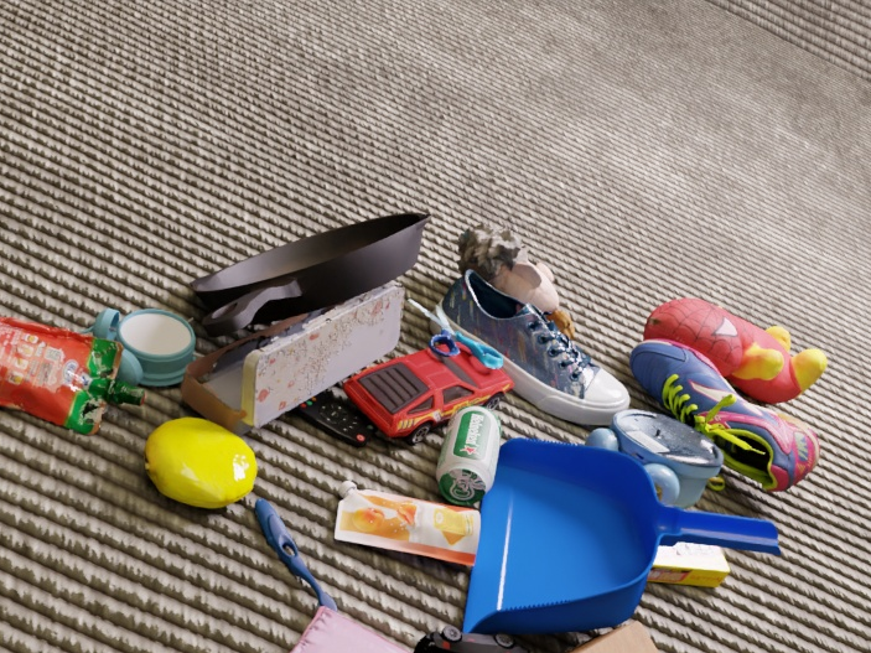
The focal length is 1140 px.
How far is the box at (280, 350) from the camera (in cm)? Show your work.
Edge pixels: (183, 401), (405, 301)
Real span: about 22.2 cm
Apparent span = sqrt((405 - 183)^2 + (401 - 301)^2) = 243 px
Depth = focal length * real span / apparent span = 1140 * 22.2 / 243 = 104.1 cm
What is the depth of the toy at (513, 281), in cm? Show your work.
Edge pixels: (458, 247), (572, 318)
Real span: about 15.0 cm
Apparent span = sqrt((572 - 458)^2 + (318 - 247)^2) = 134 px
Depth = focal length * real span / apparent span = 1140 * 15.0 / 134 = 127.6 cm
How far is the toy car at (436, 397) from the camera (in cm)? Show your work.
Edge pixels: (378, 429), (502, 370)
Real span: about 13.5 cm
Apparent span = sqrt((502 - 378)^2 + (429 - 370)^2) = 137 px
Depth = focal length * real span / apparent span = 1140 * 13.5 / 137 = 112.3 cm
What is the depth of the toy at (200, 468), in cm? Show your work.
Edge pixels: (145, 463), (257, 463)
Real span: about 9.1 cm
Apparent span = 257 - 145 = 112 px
Depth = focal length * real span / apparent span = 1140 * 9.1 / 112 = 92.6 cm
